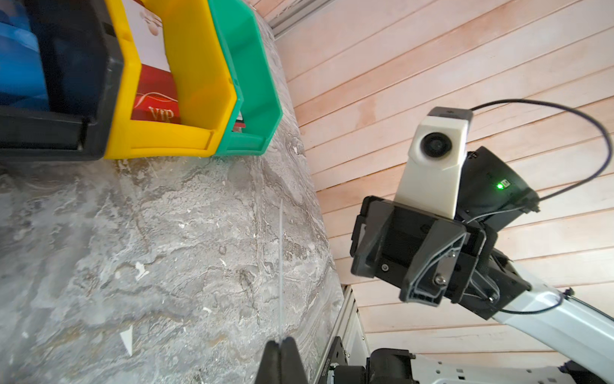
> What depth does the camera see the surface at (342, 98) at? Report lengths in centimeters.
roughly 72.9 cm
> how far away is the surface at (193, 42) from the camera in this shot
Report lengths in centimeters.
roughly 25.8 cm
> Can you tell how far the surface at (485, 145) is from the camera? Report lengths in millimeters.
roughly 645 mm
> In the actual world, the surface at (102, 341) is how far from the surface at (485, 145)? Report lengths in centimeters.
roughly 76.0 cm
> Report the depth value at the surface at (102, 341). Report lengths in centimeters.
roughly 15.7 cm
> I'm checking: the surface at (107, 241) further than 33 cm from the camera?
no
